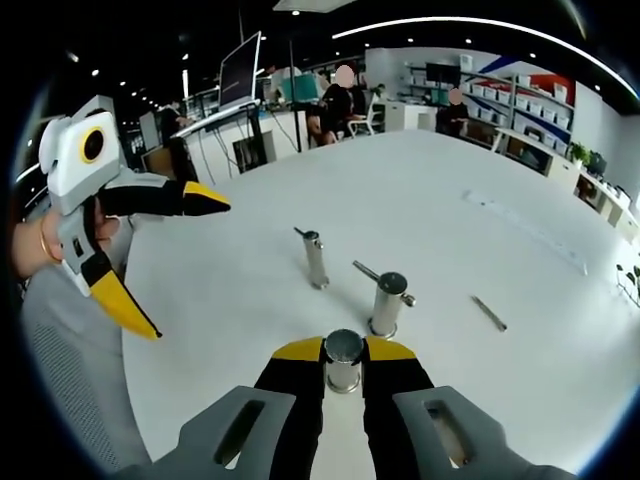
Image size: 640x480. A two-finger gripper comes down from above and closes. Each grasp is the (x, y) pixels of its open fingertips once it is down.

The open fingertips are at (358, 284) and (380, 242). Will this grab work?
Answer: No

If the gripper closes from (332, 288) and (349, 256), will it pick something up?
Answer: No

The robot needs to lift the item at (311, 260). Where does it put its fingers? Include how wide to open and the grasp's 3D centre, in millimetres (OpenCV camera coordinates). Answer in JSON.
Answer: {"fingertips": [[305, 277], [328, 249]], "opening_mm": 39, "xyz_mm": [-14, 16, 189]}

